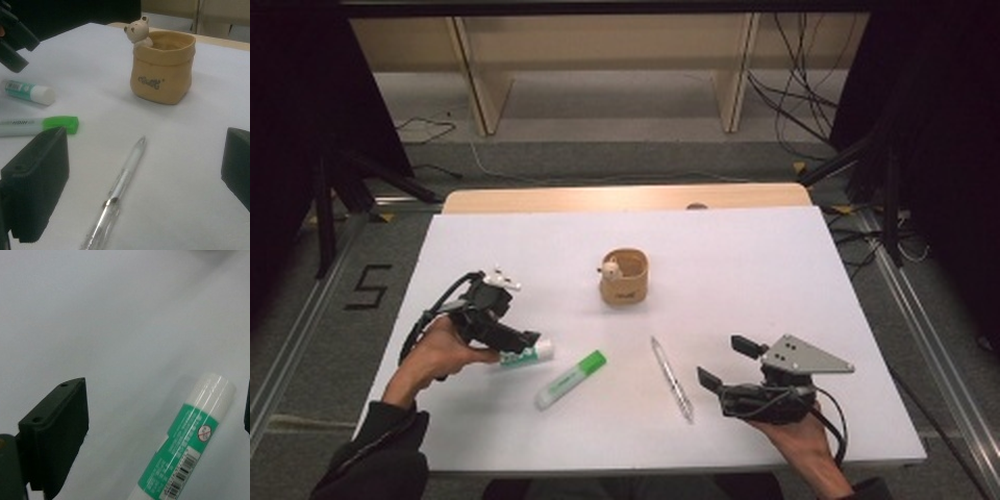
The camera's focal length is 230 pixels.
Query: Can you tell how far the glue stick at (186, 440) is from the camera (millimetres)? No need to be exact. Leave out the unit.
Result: 131
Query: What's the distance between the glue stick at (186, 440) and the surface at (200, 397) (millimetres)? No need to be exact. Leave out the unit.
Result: 28
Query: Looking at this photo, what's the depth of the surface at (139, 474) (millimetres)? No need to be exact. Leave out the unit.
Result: 150
